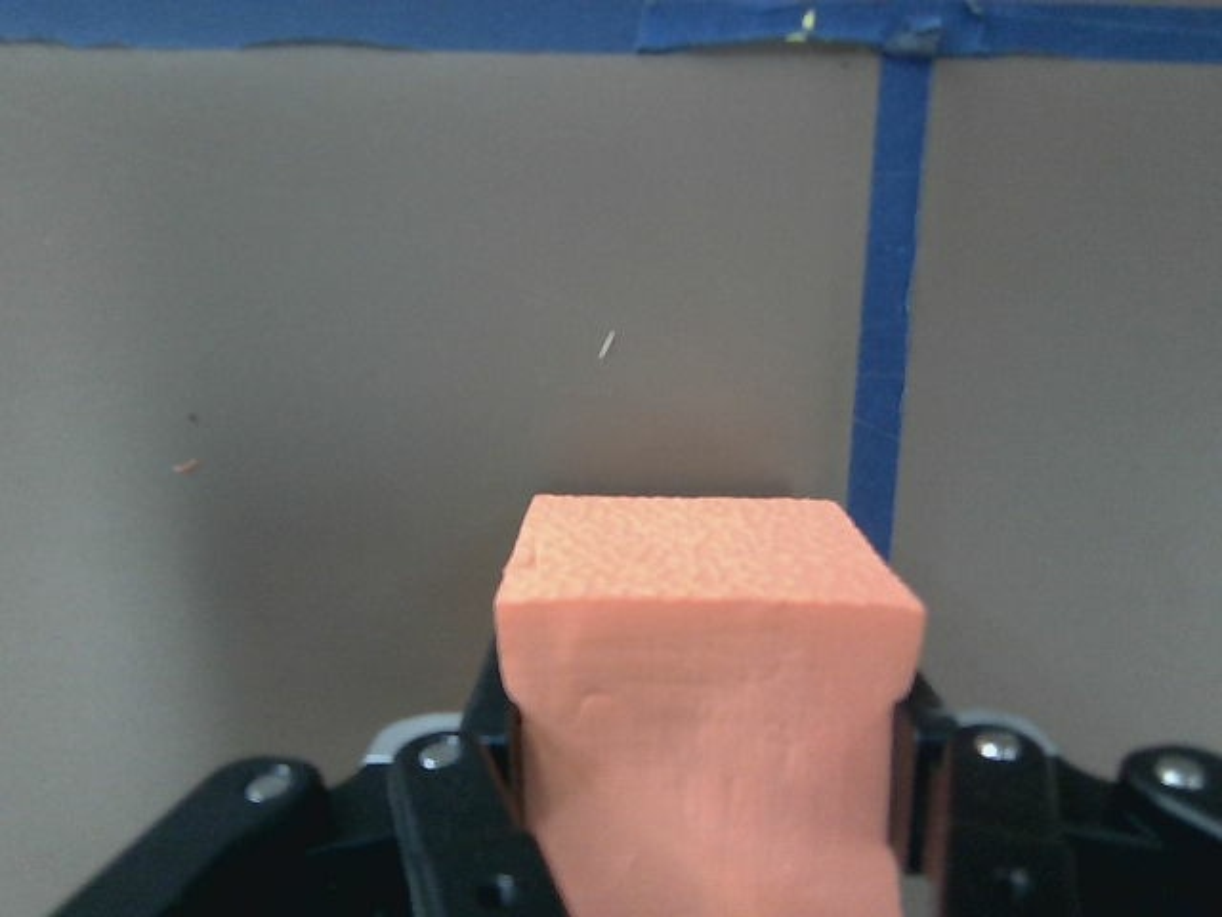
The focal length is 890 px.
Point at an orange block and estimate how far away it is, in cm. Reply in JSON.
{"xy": [711, 654], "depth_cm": 12.3}
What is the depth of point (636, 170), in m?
0.170
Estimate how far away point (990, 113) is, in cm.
16.9
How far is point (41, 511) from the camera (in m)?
0.181
